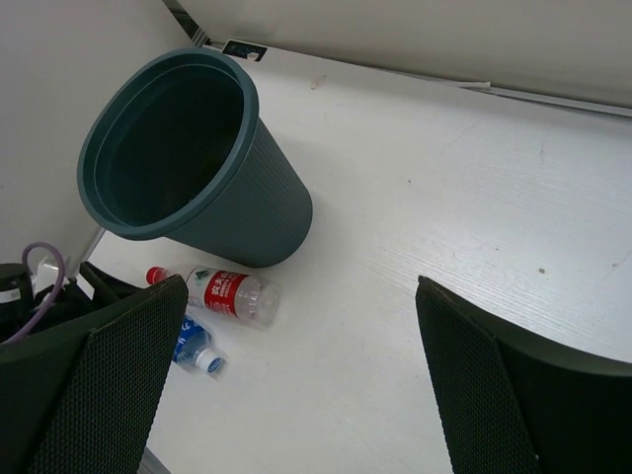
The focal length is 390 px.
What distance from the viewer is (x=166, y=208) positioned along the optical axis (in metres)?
0.535

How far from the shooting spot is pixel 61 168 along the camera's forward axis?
72.7cm

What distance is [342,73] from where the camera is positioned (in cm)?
67.4

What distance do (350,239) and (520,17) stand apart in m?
0.343

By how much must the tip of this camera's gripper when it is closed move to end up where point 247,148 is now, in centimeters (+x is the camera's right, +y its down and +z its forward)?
(-6.0, -10.8, 22.5)

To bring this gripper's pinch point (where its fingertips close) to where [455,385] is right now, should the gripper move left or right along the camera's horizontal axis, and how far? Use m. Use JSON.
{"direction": "right", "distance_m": 0.045}

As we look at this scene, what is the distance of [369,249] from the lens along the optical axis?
0.548 m

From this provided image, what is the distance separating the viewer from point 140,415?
112mm

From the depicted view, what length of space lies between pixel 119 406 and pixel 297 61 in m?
0.729

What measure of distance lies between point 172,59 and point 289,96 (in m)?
0.277

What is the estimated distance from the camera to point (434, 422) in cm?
44.8

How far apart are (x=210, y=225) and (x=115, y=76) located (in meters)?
0.534

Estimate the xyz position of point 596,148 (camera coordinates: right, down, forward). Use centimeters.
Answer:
(35.4, -11.9, 48.2)

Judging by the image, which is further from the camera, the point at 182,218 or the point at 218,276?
the point at 218,276

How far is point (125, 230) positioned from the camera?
1.252ft

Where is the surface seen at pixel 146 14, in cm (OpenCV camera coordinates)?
(-33.2, -44.8, 74.9)

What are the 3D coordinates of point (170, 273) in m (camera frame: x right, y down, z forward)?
(-0.246, 0.051, 0.650)

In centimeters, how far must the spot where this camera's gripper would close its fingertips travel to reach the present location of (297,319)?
41.5

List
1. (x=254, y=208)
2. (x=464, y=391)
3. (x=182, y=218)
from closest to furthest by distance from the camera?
(x=464, y=391), (x=182, y=218), (x=254, y=208)

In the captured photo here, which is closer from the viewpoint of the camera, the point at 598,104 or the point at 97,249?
the point at 598,104

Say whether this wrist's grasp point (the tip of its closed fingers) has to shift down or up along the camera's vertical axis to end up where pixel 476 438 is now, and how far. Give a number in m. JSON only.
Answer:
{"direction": "down", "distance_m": 0.031}

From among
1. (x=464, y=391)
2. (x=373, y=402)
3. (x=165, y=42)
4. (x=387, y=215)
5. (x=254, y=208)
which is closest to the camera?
(x=464, y=391)

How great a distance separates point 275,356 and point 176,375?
17.1 centimetres

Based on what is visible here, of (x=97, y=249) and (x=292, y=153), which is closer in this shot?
(x=292, y=153)

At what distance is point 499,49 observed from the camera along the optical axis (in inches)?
20.06

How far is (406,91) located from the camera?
24.19 inches

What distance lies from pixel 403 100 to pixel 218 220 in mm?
374
